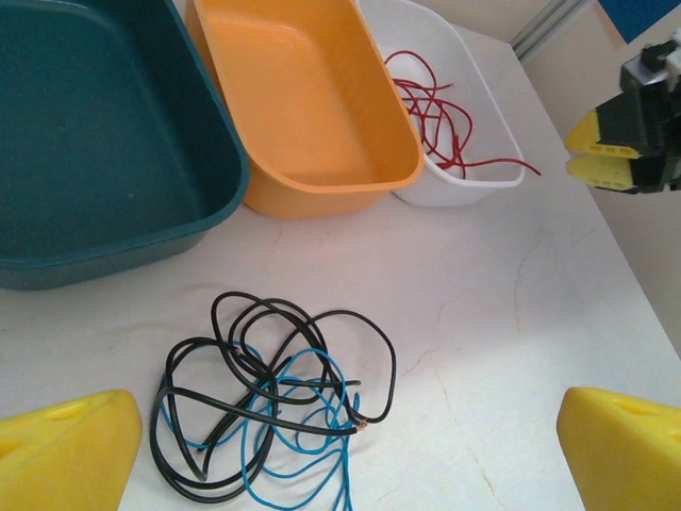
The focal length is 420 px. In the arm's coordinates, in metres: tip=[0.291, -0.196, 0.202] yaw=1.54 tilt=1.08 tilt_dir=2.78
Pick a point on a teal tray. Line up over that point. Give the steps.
Teal tray: at (97, 128)
Where the gripper would land: (180, 465)
Error right in the picture ≈ -0.095 m
Error up in the picture ≈ 0.206 m
Picture right, in the arm's axes = (cos(yaw), sin(yaw)) = (cos(1.54), sin(1.54)) = (0.031, 1.000)
Picture up, in the arm's axes = (-sin(yaw), cos(yaw)) = (-1.000, 0.031)
Move = error right * picture right + error up * picture up = -0.095 * (0.031, 1.000) + 0.206 * (-1.000, 0.031) = (-0.209, -0.089) m
Target = tip + move = (0.291, -0.196) + (-0.209, -0.089) = (0.082, -0.285) m
Length of the move = sqrt((-0.209)^2 + (-0.089)^2) = 0.227 m
Lined up to begin with (within 0.02 m)? 0.227 >= 0.02, so no
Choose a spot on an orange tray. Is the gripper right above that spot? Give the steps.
Orange tray: at (310, 96)
Where the gripper would land: (180, 465)
Error right in the picture ≈ 0.061 m
Error up in the picture ≈ 0.324 m
Picture right, in the arm's axes = (cos(yaw), sin(yaw)) = (cos(1.54), sin(1.54)) = (0.031, 1.000)
Picture up, in the arm's axes = (-sin(yaw), cos(yaw)) = (-1.000, 0.031)
Move = error right * picture right + error up * picture up = 0.061 * (0.031, 1.000) + 0.324 * (-1.000, 0.031) = (-0.322, 0.071) m
Target = tip + move = (0.291, -0.196) + (-0.322, 0.071) = (-0.031, -0.125) m
Length of the move = sqrt((-0.322)^2 + 0.071^2) = 0.330 m
Lined up (within 0.02 m)? 0.330 >= 0.02, so no
